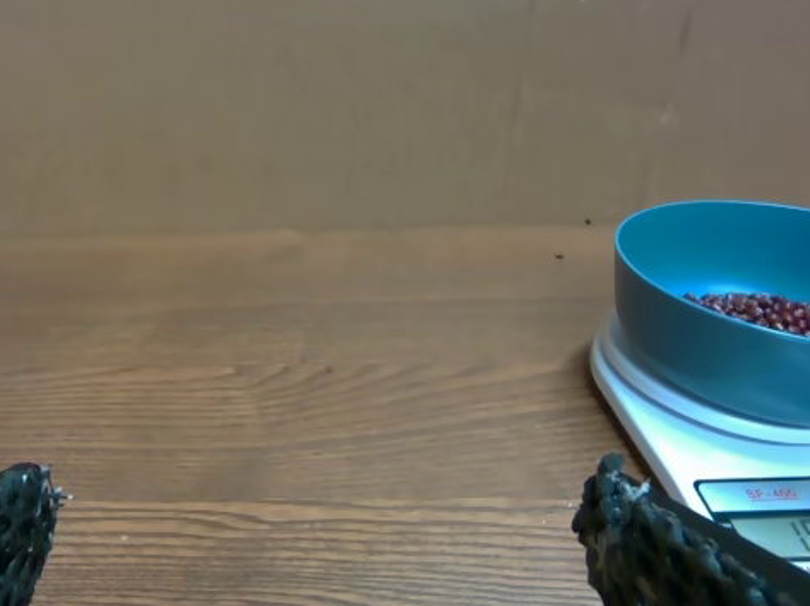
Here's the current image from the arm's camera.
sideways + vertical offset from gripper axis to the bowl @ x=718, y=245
right by 262 mm, down by 58 mm

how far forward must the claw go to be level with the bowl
277 mm

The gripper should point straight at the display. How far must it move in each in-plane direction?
right by 217 mm, down by 132 mm

